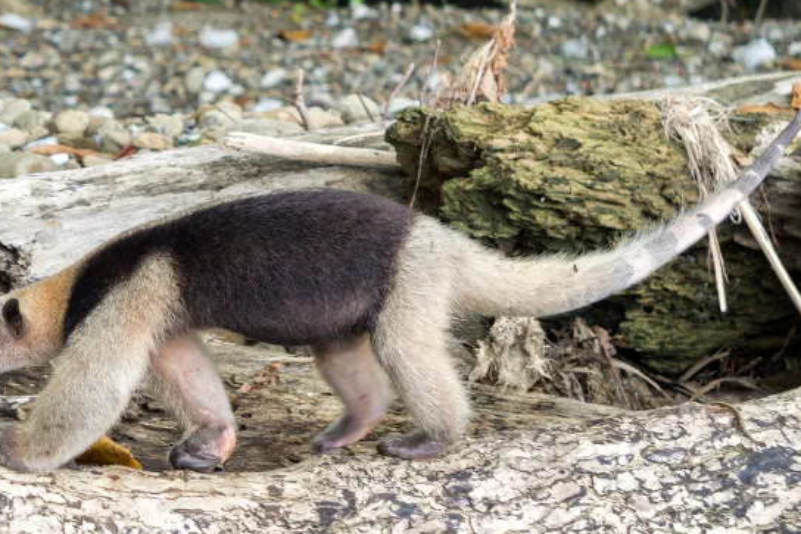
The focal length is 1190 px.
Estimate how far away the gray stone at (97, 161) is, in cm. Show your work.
Endpoints: (83, 165), (113, 160)
Actual size: about 20.8 cm
Apparent size = sqrt((113 - 83)^2 + (165 - 160)^2) = 30 px
Distance from the camera = focal length * actual size / apparent size = 1190 * 20.8 / 30 = 825.1 cm
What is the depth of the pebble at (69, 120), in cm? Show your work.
Endpoints: (52, 122), (89, 122)
Actual size: about 28.5 cm
Apparent size = 89 - 52 = 37 px
Distance from the camera = focal length * actual size / apparent size = 1190 * 28.5 / 37 = 916.6 cm
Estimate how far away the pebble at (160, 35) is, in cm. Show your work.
Endpoints: (145, 36), (174, 36)
Actual size: about 30.7 cm
Apparent size = 174 - 145 = 29 px
Distance from the camera = focal length * actual size / apparent size = 1190 * 30.7 / 29 = 1259.8 cm
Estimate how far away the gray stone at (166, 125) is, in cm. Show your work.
Endpoints: (149, 125), (184, 124)
Actual size: about 27.4 cm
Apparent size = sqrt((184 - 149)^2 + (125 - 124)^2) = 35 px
Distance from the camera = focal length * actual size / apparent size = 1190 * 27.4 / 35 = 931.6 cm
